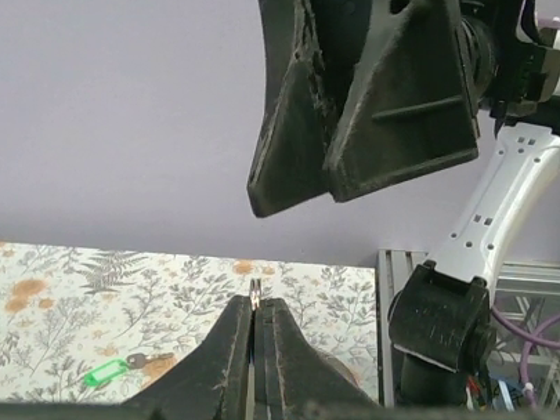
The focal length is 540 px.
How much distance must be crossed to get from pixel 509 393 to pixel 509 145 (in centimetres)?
25.7

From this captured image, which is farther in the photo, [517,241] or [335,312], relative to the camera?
[517,241]

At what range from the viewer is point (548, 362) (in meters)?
0.60

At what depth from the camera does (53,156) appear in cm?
83.4

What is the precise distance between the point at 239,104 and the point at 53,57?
0.909 ft

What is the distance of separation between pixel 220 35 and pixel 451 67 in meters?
0.57

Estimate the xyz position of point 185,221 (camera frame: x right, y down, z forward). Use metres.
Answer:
(-0.149, 0.019, 0.849)

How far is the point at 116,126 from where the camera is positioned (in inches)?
31.47

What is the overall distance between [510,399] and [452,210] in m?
0.31

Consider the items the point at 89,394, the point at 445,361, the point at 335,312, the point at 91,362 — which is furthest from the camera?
the point at 335,312

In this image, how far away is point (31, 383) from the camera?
560 mm

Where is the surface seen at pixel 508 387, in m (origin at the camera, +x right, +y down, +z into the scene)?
(0.243, 0.190, 0.567)

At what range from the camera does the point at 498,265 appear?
18.71 inches

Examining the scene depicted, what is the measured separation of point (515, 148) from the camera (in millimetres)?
527

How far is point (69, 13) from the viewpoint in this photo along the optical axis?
74.1cm

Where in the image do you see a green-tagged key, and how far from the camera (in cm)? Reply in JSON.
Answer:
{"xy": [105, 372], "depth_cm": 57.9}

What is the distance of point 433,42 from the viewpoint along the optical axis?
20.4 centimetres

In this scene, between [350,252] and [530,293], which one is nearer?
[530,293]
